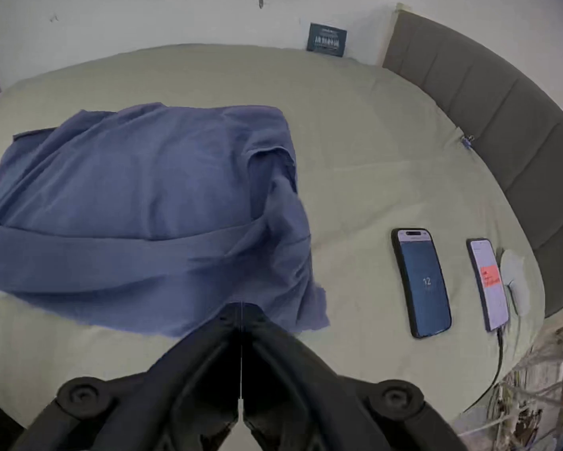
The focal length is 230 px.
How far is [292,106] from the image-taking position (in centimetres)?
41.5

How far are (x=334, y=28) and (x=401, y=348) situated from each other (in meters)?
1.115

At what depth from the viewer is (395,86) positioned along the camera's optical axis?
607 mm

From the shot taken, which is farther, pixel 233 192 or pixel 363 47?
pixel 363 47

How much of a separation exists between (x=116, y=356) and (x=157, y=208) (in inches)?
6.81

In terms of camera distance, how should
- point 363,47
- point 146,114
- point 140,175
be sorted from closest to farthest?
point 140,175, point 146,114, point 363,47

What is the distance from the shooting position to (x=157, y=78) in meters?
0.433

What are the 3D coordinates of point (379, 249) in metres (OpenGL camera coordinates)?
(0.127, -0.032, -0.278)

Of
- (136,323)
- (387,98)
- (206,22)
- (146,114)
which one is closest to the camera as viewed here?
(136,323)

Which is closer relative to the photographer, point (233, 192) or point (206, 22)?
point (233, 192)

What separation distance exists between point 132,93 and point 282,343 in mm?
572

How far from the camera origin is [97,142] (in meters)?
0.256

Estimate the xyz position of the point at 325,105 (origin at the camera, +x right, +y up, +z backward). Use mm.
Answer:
(103, 254, -439)

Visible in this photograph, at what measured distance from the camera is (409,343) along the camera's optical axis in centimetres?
22.2

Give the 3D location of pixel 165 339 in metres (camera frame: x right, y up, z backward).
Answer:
(-0.105, -0.111, -0.178)

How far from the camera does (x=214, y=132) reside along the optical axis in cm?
29.8

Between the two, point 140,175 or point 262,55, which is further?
point 262,55

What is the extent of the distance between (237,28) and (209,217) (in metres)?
0.901

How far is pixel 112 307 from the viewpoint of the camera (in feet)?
0.551

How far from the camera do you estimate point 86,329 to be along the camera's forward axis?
0.158 m

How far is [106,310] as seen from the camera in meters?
0.166

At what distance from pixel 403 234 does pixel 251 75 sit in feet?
1.635

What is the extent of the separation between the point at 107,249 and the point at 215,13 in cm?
96.1
